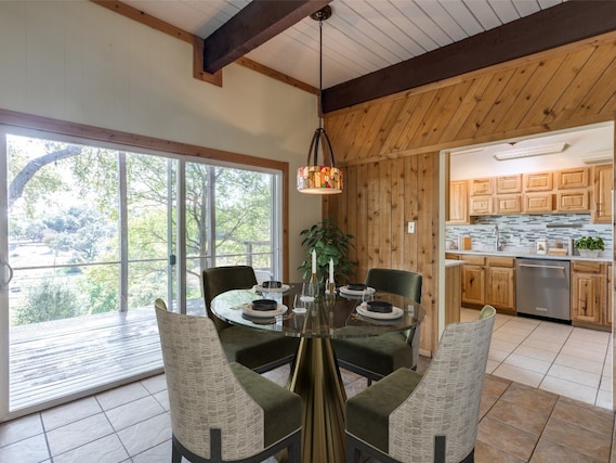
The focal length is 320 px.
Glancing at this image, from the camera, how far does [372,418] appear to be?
136 centimetres

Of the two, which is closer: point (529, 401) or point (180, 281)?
point (529, 401)

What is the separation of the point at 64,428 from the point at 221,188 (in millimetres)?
2218

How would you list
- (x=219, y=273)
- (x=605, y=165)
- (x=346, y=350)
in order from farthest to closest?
1. (x=605, y=165)
2. (x=219, y=273)
3. (x=346, y=350)

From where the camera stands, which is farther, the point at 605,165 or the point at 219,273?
the point at 605,165

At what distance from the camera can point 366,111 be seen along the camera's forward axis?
3.79m

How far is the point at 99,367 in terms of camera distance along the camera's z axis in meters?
2.73

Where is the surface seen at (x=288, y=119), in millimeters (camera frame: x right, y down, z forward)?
(-227, -1322, 3849)

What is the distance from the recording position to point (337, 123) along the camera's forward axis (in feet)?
13.5

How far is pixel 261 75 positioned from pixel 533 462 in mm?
3914

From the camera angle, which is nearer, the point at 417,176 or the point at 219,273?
the point at 219,273

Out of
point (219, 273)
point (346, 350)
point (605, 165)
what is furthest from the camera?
point (605, 165)

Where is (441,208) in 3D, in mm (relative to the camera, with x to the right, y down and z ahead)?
(1351, -230, 3258)

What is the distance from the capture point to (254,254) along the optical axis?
11.9 ft

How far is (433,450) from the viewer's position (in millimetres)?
1246

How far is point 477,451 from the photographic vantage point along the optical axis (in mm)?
1891

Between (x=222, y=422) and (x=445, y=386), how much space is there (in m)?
0.88

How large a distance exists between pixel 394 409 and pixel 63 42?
3.17 m

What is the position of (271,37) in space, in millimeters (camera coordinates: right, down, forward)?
(-276, -1463, 2453)

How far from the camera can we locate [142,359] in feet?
9.66

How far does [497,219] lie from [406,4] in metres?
4.29

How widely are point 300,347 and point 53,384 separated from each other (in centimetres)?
199

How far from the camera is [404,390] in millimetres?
1513
